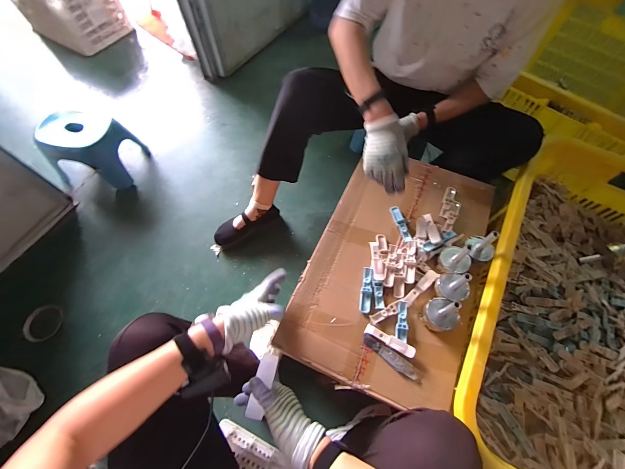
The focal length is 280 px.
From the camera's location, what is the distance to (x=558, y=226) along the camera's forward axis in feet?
2.48

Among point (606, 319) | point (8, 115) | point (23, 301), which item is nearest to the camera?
point (606, 319)

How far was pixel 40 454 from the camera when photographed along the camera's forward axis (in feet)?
0.93

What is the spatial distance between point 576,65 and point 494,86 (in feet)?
3.07

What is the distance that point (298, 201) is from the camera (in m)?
1.07

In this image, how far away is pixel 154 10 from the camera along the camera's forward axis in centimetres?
142.6

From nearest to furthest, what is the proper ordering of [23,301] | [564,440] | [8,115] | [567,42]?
[564,440] → [23,301] → [8,115] → [567,42]

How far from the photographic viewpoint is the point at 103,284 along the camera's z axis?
3.051ft

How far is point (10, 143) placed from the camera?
3.376ft

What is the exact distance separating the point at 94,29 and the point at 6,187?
0.98 metres

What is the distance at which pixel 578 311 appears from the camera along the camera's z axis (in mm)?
679

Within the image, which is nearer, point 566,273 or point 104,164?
point 566,273

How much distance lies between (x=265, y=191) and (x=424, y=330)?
0.62m

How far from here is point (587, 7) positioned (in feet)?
3.80

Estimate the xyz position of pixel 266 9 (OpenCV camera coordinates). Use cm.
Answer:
(-22.1, -108.6, 134.4)

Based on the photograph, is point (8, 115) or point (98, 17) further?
point (98, 17)

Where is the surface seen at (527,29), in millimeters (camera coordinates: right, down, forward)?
(499, -474, 644)

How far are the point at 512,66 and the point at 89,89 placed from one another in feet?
5.24

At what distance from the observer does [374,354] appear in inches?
21.63

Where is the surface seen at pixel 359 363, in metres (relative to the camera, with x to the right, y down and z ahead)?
(0.091, 0.252, 0.543)

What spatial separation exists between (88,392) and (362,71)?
2.334 feet

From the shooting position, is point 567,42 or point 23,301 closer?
point 23,301

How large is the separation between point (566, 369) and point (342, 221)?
0.63 meters
